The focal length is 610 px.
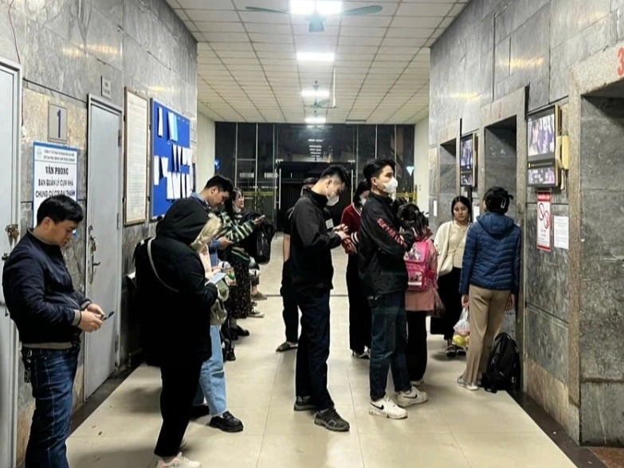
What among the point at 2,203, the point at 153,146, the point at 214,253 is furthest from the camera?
the point at 153,146

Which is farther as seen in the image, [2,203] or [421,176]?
[421,176]

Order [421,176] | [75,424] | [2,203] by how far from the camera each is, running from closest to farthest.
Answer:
[2,203] → [75,424] → [421,176]

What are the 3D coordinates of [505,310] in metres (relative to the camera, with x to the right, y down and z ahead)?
(1.39, 0.55, 4.32)

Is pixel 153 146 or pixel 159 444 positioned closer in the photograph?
pixel 159 444

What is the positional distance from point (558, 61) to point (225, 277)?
2.40 m

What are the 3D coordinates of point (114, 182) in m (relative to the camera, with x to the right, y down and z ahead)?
(-1.45, -0.37, 4.62)

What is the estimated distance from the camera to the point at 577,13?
11.3 feet

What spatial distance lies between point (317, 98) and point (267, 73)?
2.69 meters

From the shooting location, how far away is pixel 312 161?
1738 centimetres

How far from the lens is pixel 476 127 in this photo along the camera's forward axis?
5.57m

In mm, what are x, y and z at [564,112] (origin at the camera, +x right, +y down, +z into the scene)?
(1523, -731, 3622)

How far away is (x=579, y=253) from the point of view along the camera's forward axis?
3.34 meters

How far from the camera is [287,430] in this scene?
3.64m

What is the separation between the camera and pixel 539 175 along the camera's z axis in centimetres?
394

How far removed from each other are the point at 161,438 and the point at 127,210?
92.7 inches

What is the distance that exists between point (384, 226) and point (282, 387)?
1.56 m

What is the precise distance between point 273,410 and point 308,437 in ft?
1.69

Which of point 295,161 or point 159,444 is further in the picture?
point 295,161

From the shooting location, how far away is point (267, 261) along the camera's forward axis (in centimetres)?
625

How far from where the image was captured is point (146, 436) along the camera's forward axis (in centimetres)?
358

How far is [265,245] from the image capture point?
20.3 feet

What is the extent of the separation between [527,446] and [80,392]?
111 inches
